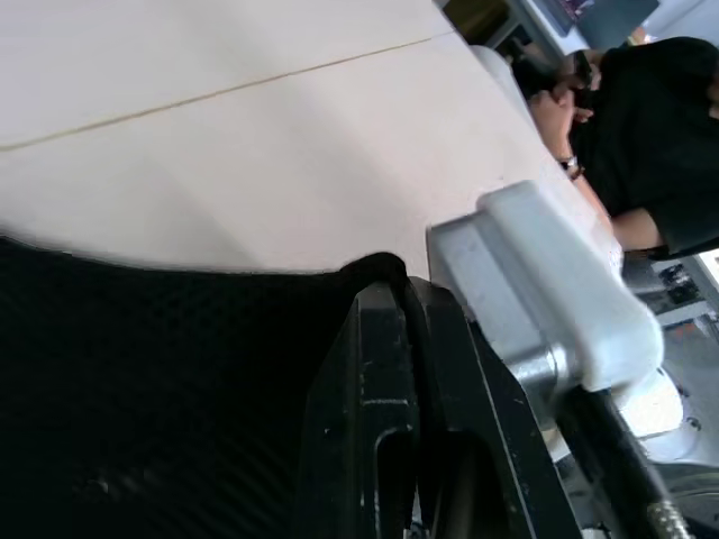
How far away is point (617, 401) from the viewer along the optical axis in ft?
0.259

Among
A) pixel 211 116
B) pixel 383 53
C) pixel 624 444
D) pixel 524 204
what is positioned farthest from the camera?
pixel 383 53

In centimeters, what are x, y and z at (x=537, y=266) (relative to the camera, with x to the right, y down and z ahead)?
(3.3, -0.1, 8.2)

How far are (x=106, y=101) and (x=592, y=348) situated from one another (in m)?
0.231

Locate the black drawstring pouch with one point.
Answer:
(169, 382)

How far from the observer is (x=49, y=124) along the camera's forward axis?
7.39 inches

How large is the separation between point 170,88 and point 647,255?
0.973 metres

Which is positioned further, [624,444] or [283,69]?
[283,69]

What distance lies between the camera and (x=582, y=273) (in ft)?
0.269

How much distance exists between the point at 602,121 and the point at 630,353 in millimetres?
1047

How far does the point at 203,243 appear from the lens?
0.206 metres

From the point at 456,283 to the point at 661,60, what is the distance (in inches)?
44.44

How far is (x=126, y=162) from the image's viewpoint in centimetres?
20.2

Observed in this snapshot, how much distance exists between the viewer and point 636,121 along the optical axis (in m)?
0.914

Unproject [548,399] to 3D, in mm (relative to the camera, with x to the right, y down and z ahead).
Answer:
(33, 22, 76)

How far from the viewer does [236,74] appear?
0.277 meters

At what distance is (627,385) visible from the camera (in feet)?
0.253

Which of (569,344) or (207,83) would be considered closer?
(569,344)
